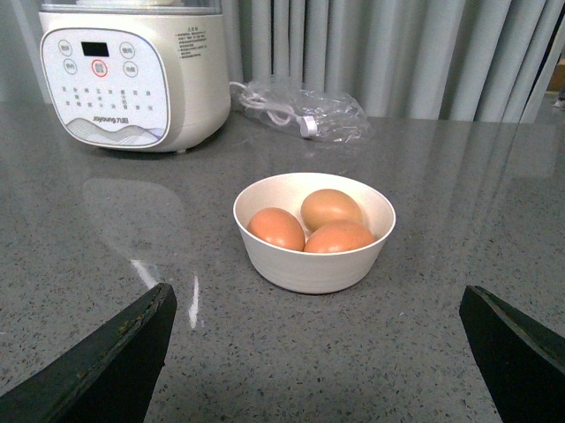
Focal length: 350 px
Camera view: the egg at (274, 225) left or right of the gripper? Left.
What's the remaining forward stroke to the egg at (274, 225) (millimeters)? Estimated 137 millimeters.
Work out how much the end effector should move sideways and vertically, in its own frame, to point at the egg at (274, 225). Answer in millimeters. Move 15 millimeters left and 61 millimeters down.
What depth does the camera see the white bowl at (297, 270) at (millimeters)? It's 227 millimeters away.
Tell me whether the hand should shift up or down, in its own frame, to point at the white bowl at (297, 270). It's down in the gripper's frame.
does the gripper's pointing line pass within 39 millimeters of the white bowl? No.
